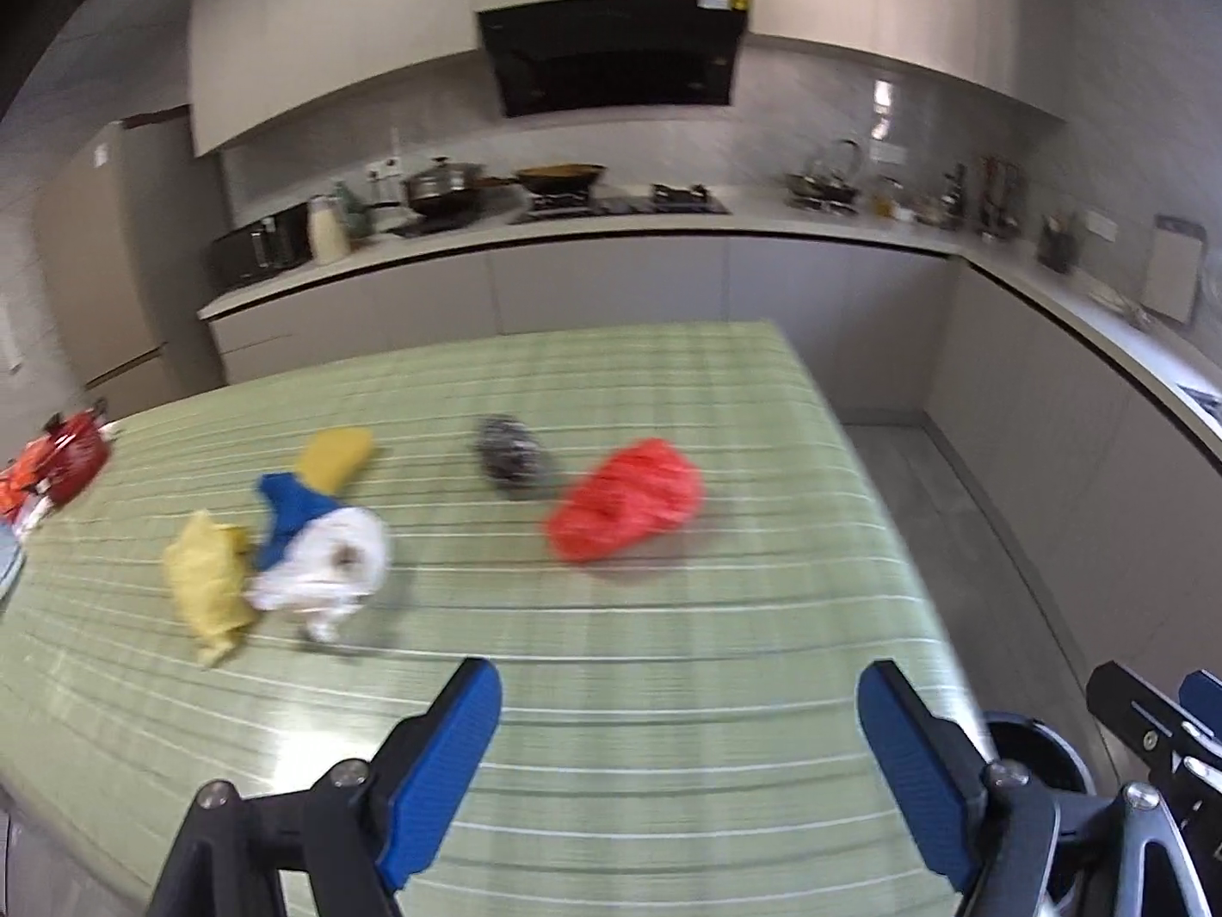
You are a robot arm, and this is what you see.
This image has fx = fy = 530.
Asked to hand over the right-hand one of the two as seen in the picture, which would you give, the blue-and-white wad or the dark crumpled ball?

the dark crumpled ball

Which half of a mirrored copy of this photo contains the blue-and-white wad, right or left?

right

